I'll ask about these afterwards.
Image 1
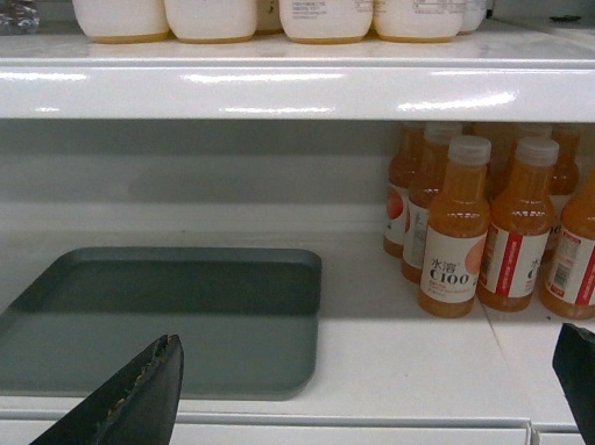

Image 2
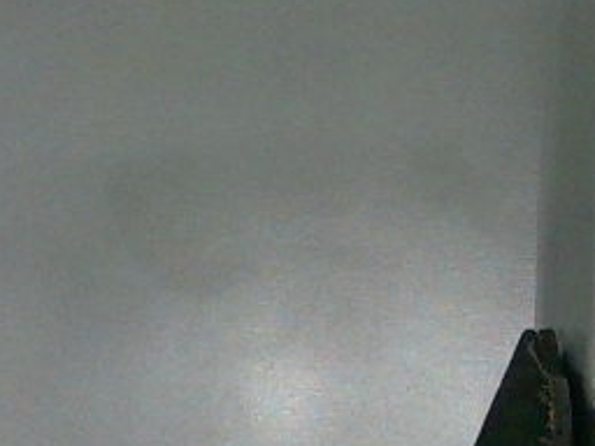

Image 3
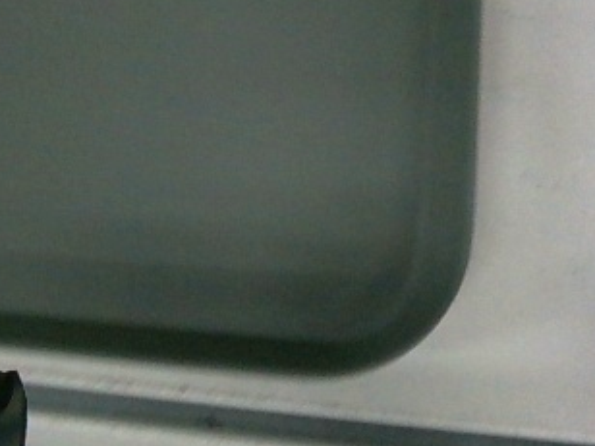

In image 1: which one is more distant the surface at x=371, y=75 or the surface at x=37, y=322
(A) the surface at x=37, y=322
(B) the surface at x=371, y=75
A
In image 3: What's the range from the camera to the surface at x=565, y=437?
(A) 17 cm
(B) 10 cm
A
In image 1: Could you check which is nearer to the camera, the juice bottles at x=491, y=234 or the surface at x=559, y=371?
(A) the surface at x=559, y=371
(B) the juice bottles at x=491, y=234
A
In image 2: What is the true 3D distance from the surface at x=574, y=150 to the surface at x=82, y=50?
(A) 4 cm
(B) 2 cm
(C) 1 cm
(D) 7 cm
D
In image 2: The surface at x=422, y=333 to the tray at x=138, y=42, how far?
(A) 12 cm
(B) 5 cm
B
